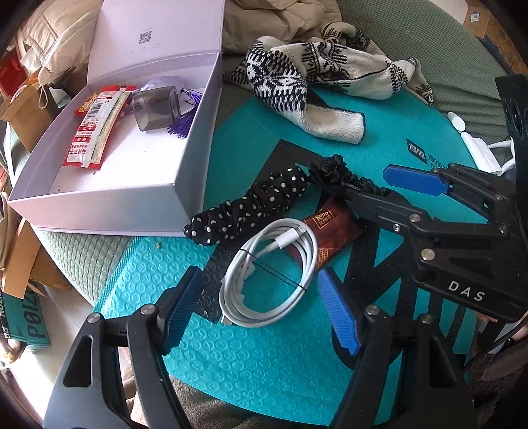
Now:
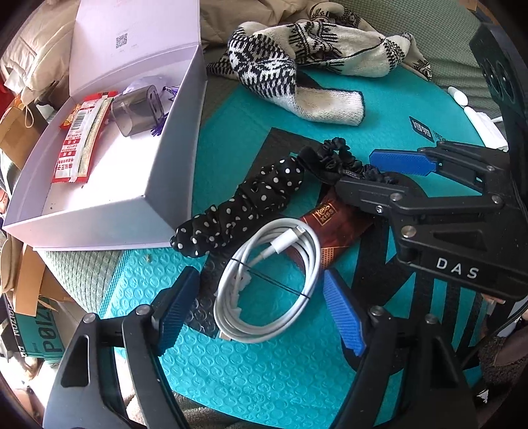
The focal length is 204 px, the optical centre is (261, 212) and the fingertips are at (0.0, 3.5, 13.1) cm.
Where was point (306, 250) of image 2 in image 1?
[304, 248]
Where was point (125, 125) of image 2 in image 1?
[141, 120]
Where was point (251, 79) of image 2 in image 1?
[266, 92]
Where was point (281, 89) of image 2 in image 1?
[292, 105]
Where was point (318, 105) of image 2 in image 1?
[324, 122]
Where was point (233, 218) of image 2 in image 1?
[244, 214]
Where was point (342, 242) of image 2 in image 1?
[336, 245]
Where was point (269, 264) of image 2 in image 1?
[272, 258]
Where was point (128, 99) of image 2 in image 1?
[148, 96]
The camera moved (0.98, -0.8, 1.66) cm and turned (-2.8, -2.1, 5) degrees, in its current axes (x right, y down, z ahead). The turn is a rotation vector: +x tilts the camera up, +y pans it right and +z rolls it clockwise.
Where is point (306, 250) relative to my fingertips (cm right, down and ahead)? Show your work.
Match in image 1: (304, 248)
Lens distortion: small
Corrected for the turn = (304, 248) rotated by (2.8, 2.1, -5) degrees = (314, 234)
Parallax in y = 234 - 250 = -16 px
Pixels from centre = 234 - 212 = 22 px
Depth = (focal length × move down - pixels from centre × move ahead) / parallax = (204 × (-0.8) - 22 × 1.66) / (-16) = (-163.2 - 36.52) / (-16) = -199.72 / (-16) = 12.5 cm
Right of the camera = (x - centre x) × depth / focal length = (306 - 261) × 12.5 / 204 = 2.8 cm
Down from the camera = (y - centre y) × depth / focal length = (250 - 212) × 12.5 / 204 = 2.3 cm
From the fingertips = (right, down, depth) - fingertips = (2.8, 2.3, 12.5) - (0.0, 3.5, 13.1) = (2.8, -1.2, -0.6) cm
Between the fingers? maybe
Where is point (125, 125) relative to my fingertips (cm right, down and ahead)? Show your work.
Match in image 1: (141, 120)
Lens distortion: too large to triangulate
Estimated depth ≈ 16.0 cm
Right of the camera ≈ -13.9 cm
Down from the camera ≈ -8.9 cm
From the fingertips = (right, down, depth) - fingertips = (-13.9, -8.9, 16.0) - (0.0, 3.5, 13.1) = (-13.9, -12.4, 2.9) cm
Between the fingers? no
